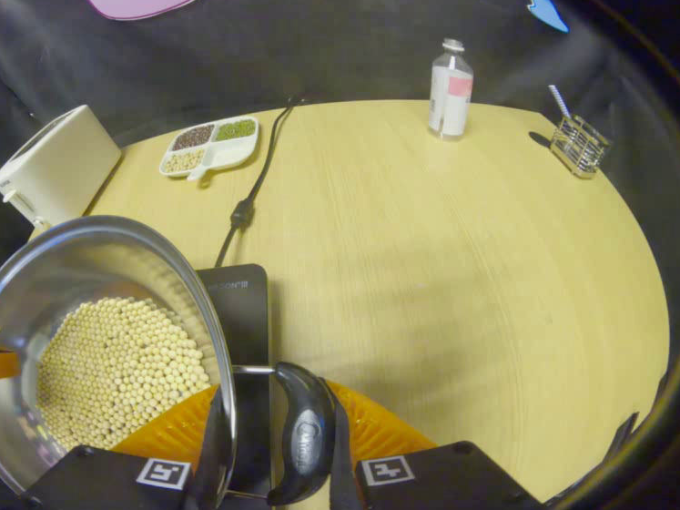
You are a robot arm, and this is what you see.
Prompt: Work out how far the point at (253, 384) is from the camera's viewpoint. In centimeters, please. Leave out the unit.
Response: 17.1

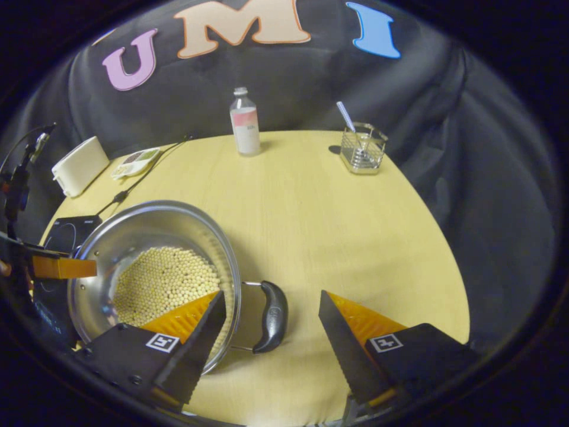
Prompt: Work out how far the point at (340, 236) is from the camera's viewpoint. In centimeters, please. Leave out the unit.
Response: 27.1

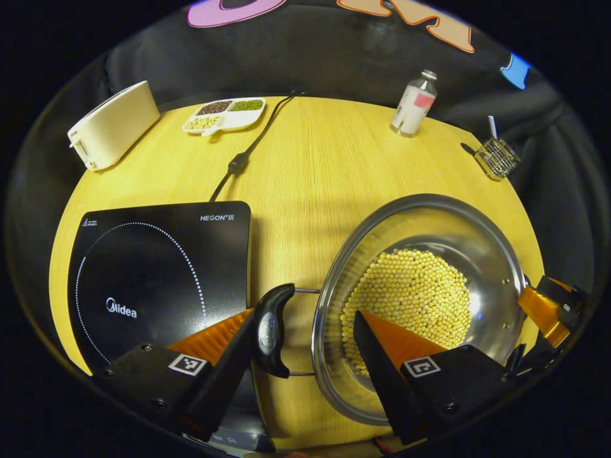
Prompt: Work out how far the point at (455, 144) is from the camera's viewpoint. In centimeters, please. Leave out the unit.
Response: 36.9

